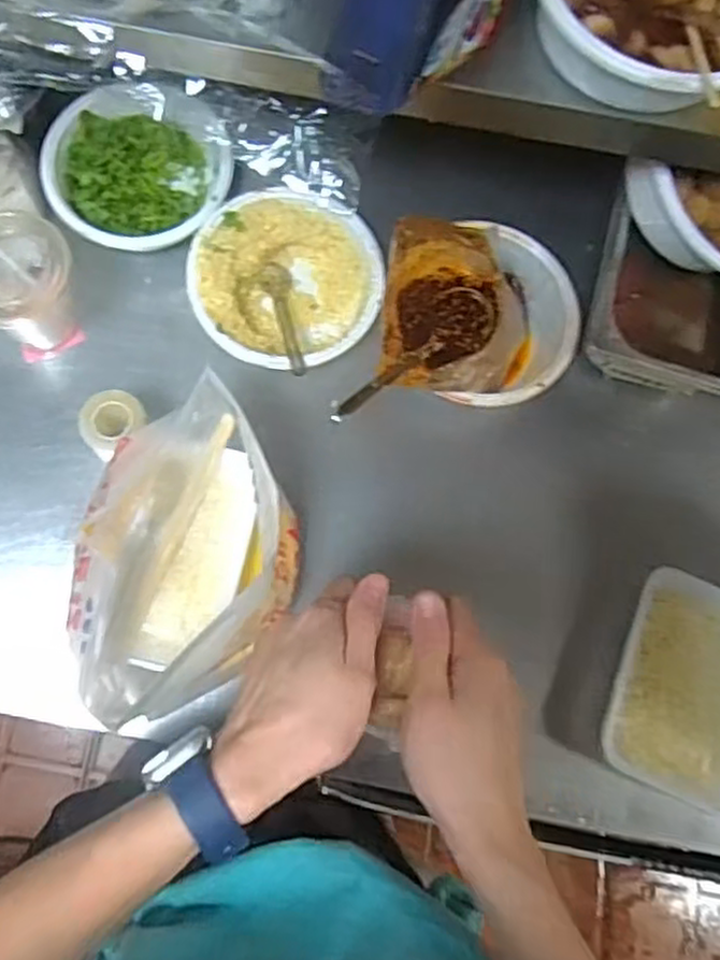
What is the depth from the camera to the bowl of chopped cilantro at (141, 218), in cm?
73.6
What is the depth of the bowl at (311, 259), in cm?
71.0
